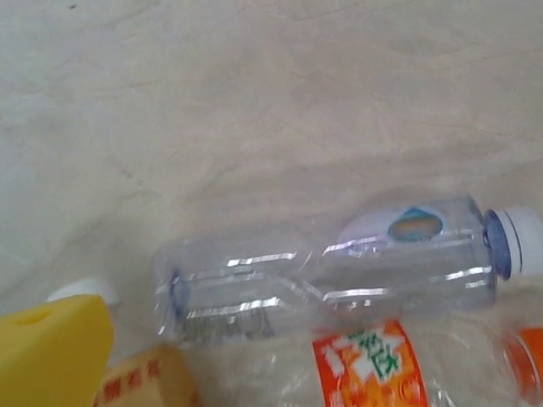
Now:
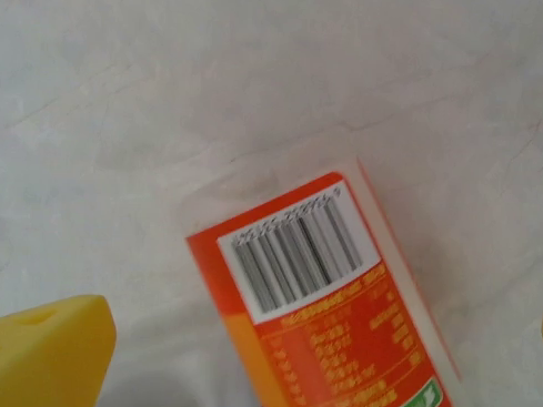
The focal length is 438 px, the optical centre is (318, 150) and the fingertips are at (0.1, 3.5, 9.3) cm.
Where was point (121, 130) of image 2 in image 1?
[407, 27]
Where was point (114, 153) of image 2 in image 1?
[401, 42]
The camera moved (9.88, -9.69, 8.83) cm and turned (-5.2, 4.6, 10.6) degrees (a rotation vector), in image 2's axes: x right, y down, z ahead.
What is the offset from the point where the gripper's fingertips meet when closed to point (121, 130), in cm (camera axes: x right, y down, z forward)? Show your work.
Match in image 1: (407, 27)
Lens distortion: small
With the camera's turn undone = (407, 27) rotated by (5.2, -4.6, -10.6) degrees = (345, -27)
Shift in x = 345 - 121 = 224 px
Pixels from centre = 345 - 318 = 27 px
Depth = (focal length * move right - pixels from centre * move ahead) / shift = (438 * 9.88 - 27 * 8.83) / 224 = (4327.44 - 238.41) / 224 = 4089.03 / 224 = 18.3 cm
Right of the camera = (x - centre x) * depth / focal length = (121 - 318) * 18.3 / 438 = -8.2 cm
Down from the camera = (y - centre y) * depth / focal length = (130 - 150) * 18.3 / 438 = -0.8 cm
Offset = (right, down, depth) - fingertips = (-8.2, -0.8, 18.3) - (0.1, 3.5, 9.3) = (-8.3, -4.3, 9.0) cm
Between the fingers? no
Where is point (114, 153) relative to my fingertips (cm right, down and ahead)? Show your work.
Match in image 1: (401, 42)
Lens distortion: small
With the camera's turn undone = (401, 42) rotated by (5.2, -4.6, -10.6) degrees = (342, -10)
Shift in x = 342 - 114 = 228 px
Pixels from centre = 342 - 318 = 24 px
Depth = (focal length * move right - pixels from centre * move ahead) / shift = (438 * 9.88 - 24 * 8.83) / 228 = (4327.44 - 211.92) / 228 = 4115.52 / 228 = 18.1 cm
Right of the camera = (x - centre x) * depth / focal length = (114 - 318) * 18.1 / 438 = -8.4 cm
Down from the camera = (y - centre y) * depth / focal length = (153 - 150) * 18.1 / 438 = 0.1 cm
Offset = (right, down, depth) - fingertips = (-8.4, 0.1, 18.1) - (0.1, 3.5, 9.3) = (-8.5, -3.4, 8.8) cm
Between the fingers? no
